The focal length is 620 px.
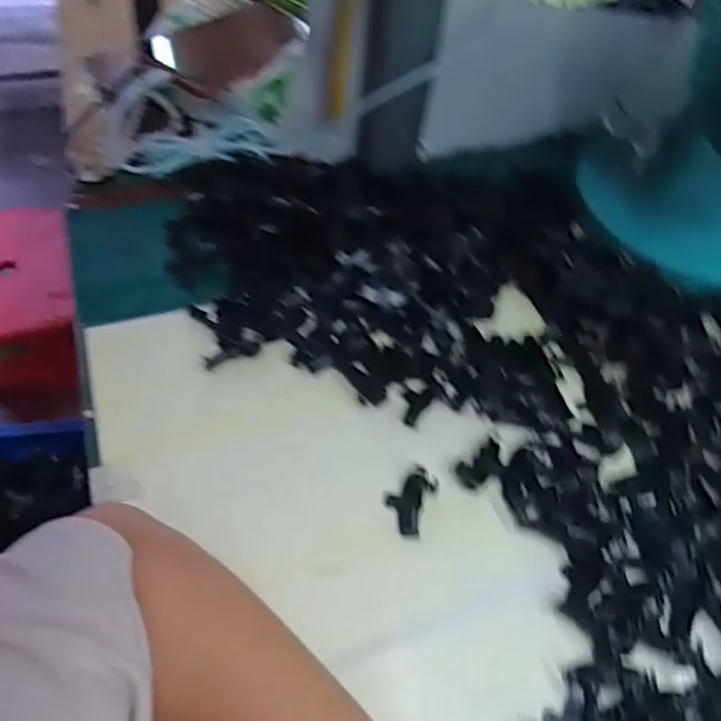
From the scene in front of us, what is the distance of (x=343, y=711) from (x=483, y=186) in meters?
0.427

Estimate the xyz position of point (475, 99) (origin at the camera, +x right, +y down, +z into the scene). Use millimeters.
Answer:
(105, -237, 561)

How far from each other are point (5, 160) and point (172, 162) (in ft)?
6.221

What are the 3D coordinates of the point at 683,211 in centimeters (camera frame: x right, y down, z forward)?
(28.2, -13.0, 53.7)

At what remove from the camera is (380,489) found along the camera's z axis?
14.58 inches

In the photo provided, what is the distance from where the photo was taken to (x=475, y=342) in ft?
1.442

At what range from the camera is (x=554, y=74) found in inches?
21.80

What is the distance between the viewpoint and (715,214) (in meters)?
0.531

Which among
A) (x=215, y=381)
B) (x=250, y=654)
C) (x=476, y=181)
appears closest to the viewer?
(x=250, y=654)

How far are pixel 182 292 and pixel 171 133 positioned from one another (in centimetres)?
15.8

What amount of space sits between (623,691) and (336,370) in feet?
0.799

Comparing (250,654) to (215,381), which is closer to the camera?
(250,654)

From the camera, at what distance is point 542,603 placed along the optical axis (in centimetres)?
34.0

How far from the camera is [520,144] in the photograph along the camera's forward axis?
59.1 cm

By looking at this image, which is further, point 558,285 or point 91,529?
point 558,285

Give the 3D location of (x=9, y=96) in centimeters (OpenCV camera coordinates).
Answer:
(-113.6, -85.6, 199.3)

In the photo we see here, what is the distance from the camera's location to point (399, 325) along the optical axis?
434 mm

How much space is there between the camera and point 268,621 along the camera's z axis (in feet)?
0.855

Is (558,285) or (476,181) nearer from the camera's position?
(558,285)

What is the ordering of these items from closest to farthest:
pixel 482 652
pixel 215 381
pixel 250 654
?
pixel 250 654 < pixel 482 652 < pixel 215 381

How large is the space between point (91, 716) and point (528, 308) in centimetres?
37.8

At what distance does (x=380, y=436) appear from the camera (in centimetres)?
39.2

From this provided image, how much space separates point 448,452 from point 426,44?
30.7 centimetres
